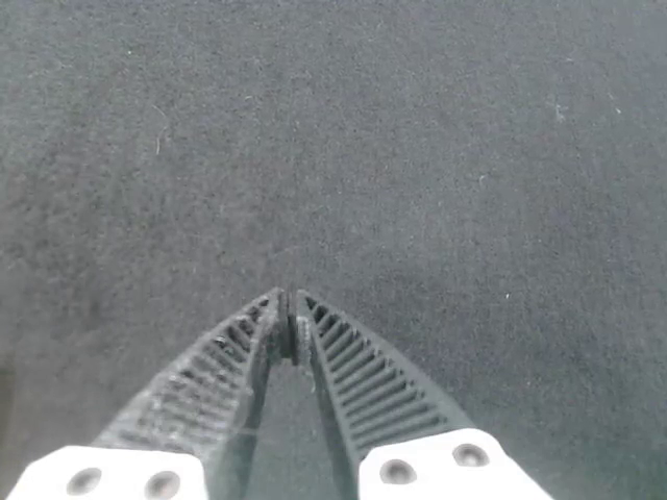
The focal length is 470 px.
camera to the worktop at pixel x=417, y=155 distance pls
Roughly 19.2 cm.
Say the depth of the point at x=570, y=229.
Roughly 18.9 cm.
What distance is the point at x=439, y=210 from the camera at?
Roughly 18.6 cm.
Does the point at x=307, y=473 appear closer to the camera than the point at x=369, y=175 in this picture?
Yes.
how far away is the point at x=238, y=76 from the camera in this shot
Roughly 19.5 cm.
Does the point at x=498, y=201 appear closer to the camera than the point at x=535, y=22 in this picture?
Yes.
